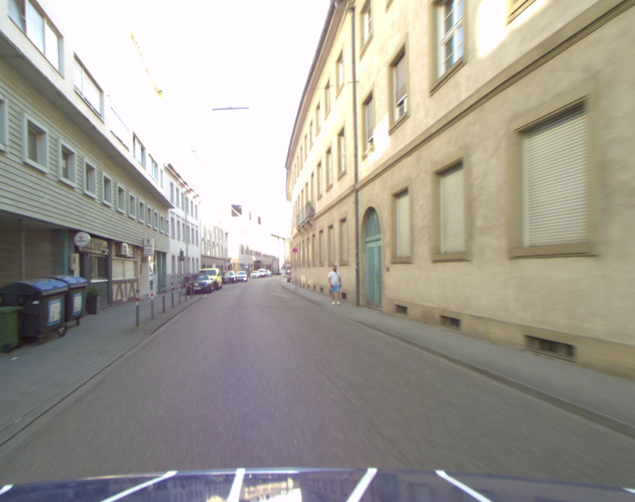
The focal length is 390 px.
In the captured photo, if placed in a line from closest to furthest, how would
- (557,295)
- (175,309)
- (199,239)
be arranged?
(557,295), (175,309), (199,239)

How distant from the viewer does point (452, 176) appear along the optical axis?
10.0 meters

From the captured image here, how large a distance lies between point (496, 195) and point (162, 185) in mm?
24640

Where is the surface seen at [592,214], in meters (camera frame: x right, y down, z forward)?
(3.61, -0.46, 6.18)

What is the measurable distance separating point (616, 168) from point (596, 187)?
303 millimetres

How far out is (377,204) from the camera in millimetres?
14642

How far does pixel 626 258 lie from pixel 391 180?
8038 millimetres

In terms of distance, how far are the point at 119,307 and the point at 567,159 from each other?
16158 mm

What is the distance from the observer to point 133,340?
891cm

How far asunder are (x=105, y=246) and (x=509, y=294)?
540 inches

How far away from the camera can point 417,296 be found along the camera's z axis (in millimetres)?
11500

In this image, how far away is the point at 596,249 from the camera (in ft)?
20.1

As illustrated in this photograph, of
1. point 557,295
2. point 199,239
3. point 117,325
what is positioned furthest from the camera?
point 199,239

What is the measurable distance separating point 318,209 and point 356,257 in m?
8.82

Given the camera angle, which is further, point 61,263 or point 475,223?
point 61,263

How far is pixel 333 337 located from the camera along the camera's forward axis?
9.75 meters

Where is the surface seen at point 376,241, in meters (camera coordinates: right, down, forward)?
(2.01, -0.31, 15.37)

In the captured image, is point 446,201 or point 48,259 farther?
point 48,259

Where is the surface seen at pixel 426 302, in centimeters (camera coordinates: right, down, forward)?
(272, 137, 1089)

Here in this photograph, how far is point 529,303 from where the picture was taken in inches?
288

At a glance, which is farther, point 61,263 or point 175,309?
point 175,309

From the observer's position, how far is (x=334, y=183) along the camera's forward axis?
68.4 feet

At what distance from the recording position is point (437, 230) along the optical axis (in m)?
10.4
